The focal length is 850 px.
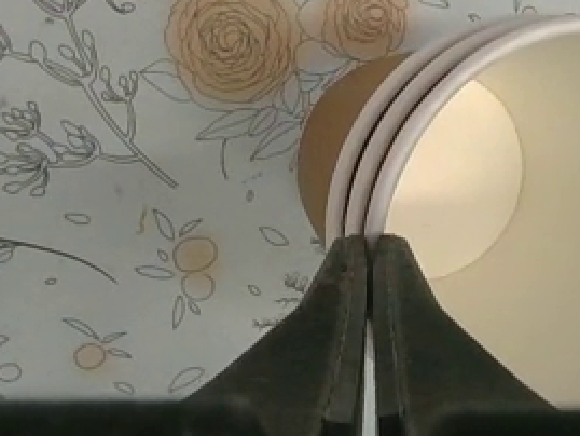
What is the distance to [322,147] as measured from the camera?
9.33 inches

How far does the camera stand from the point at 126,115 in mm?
247

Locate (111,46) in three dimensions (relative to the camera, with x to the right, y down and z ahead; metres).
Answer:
(-0.050, -0.048, 0.242)

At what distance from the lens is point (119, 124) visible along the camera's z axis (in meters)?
0.25

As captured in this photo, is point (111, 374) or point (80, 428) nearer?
point (80, 428)

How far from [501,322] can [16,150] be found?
0.14m

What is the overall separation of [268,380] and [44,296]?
18.1cm

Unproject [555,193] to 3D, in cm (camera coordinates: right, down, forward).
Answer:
(6.8, -0.6, 21.2)

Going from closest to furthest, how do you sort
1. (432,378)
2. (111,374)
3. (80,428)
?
(80,428), (432,378), (111,374)

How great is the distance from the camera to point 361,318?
4.14 inches

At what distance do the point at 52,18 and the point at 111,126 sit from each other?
0.03 meters

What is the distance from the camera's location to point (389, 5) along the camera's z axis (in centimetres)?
25.7

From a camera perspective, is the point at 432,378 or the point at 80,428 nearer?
the point at 80,428

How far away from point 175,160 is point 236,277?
0.04 meters

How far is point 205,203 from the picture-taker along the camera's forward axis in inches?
10.15

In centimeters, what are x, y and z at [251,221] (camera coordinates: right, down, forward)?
(-1.1, 0.1, 26.2)

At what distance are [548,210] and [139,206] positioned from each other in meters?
0.12

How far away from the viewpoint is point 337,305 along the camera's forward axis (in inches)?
4.26

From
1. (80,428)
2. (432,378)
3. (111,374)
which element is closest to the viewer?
(80,428)

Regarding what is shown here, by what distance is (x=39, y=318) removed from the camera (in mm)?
254

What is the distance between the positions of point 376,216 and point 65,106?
0.425 ft

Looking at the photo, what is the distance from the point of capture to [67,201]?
0.25m
